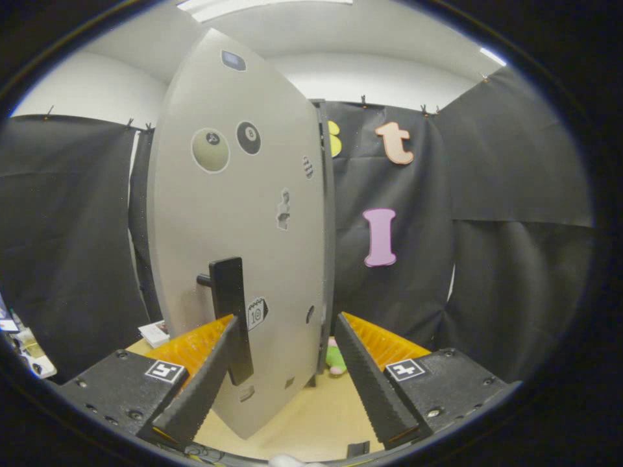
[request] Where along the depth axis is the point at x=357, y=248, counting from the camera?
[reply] Estimated at 38.3 in.
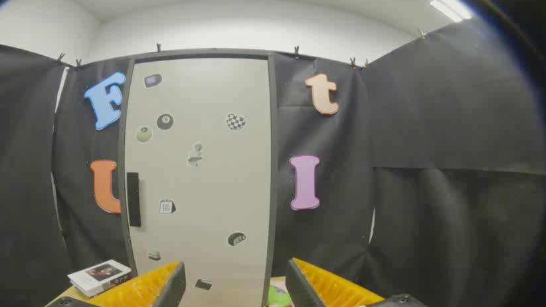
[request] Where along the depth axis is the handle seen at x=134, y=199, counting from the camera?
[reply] Estimated at 16.7 in.
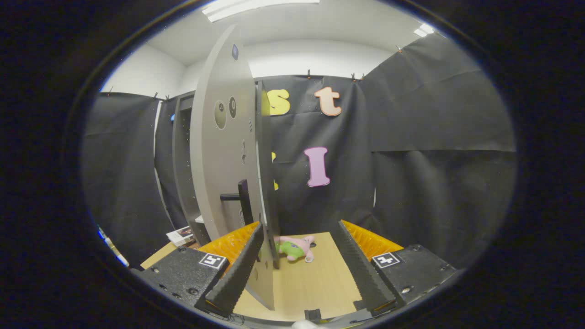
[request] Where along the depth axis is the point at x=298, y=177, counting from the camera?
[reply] Estimated at 40.0 in.
